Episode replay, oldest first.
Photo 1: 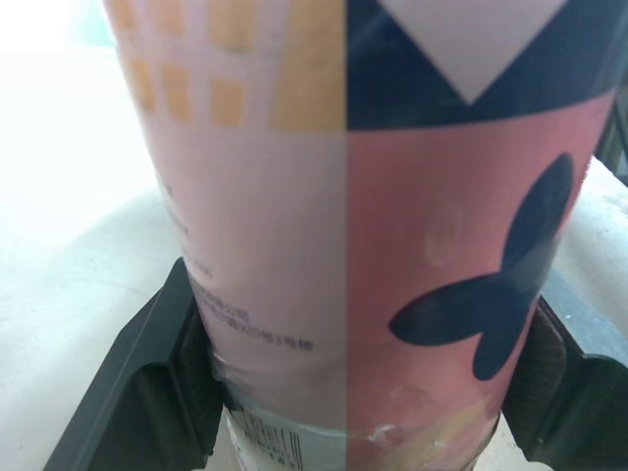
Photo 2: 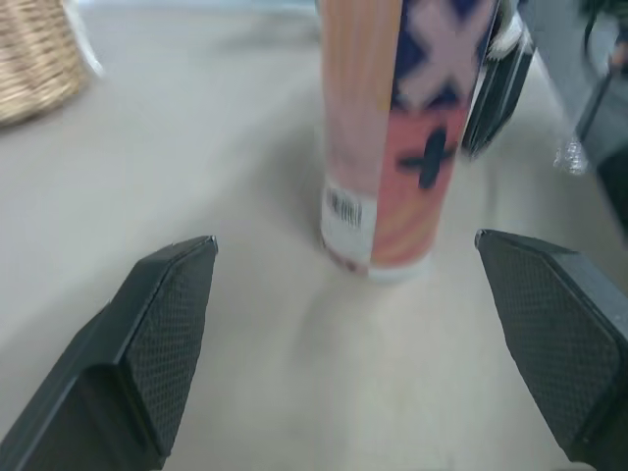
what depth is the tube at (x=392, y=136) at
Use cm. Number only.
14.7
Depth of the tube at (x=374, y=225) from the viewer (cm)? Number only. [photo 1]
4.7
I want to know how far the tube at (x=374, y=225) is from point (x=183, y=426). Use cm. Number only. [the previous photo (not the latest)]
4.6
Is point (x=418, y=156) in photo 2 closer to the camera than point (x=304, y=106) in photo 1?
No
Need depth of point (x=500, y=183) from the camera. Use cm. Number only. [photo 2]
27.0
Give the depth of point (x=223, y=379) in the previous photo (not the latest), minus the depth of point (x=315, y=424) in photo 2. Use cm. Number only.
-8.0
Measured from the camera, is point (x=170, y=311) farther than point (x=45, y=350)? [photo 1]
No
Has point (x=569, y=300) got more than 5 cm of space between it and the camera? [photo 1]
Yes
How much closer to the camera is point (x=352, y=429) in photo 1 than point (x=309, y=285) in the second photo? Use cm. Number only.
14.7
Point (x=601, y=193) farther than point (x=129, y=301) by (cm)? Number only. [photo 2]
19.5
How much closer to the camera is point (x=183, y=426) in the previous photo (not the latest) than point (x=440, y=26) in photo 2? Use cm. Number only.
6.0
